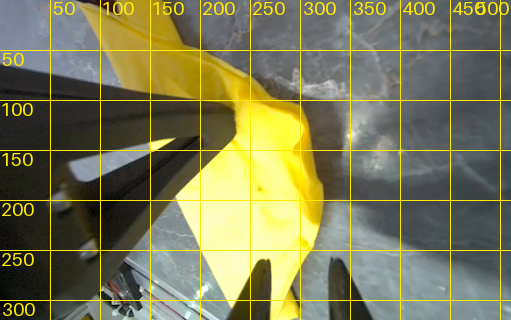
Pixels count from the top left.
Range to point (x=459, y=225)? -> About 3.2 in.
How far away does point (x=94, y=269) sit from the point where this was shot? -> About 4.1 in.
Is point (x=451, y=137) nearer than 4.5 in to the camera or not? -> Yes.
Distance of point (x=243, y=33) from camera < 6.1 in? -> Yes.
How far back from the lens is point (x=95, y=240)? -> About 4.0 in.
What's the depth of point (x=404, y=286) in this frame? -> About 4.2 in.
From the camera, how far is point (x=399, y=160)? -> About 3.3 in.
